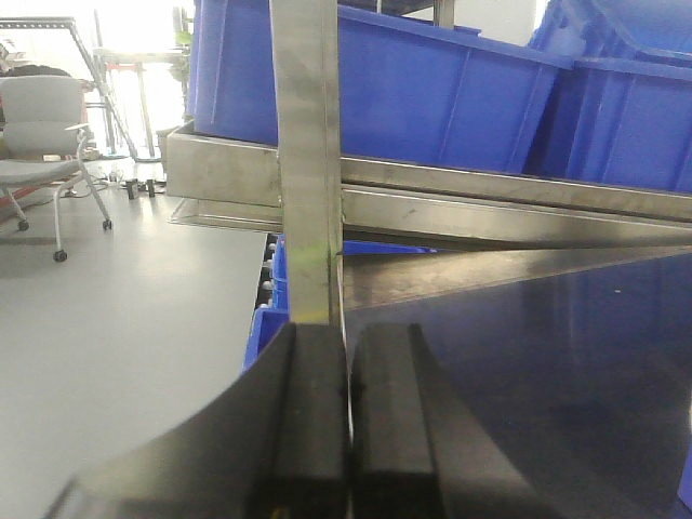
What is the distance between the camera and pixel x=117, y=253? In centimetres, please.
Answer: Around 236.3cm.
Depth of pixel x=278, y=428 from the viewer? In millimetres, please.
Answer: Around 79mm.
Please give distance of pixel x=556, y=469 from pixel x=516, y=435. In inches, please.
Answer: Around 1.2in.
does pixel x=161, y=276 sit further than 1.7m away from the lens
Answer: Yes.
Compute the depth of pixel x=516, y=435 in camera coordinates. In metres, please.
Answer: Around 0.311m.
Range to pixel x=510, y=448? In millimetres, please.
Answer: Around 300mm.
